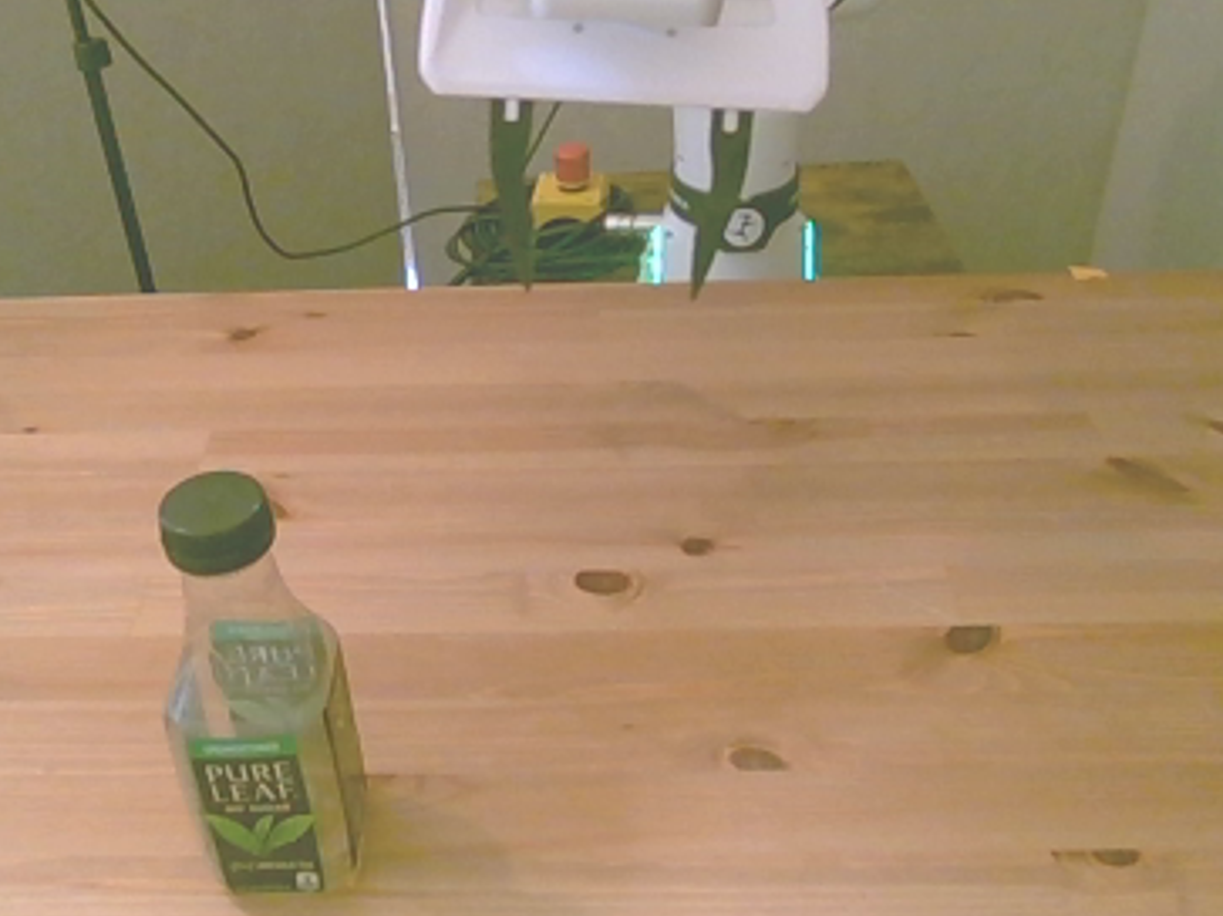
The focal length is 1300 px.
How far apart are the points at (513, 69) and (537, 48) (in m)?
0.015
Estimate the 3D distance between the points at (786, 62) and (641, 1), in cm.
7.5
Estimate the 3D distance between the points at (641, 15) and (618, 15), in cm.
1.1
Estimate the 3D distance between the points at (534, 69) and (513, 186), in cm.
6.1
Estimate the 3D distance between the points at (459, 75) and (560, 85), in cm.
5.0
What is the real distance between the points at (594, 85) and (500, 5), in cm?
6.0
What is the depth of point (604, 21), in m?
0.626
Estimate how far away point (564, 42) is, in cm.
63.1
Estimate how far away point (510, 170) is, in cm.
66.1
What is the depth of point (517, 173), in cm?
66.1
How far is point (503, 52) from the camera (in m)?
0.634
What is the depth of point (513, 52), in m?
0.634
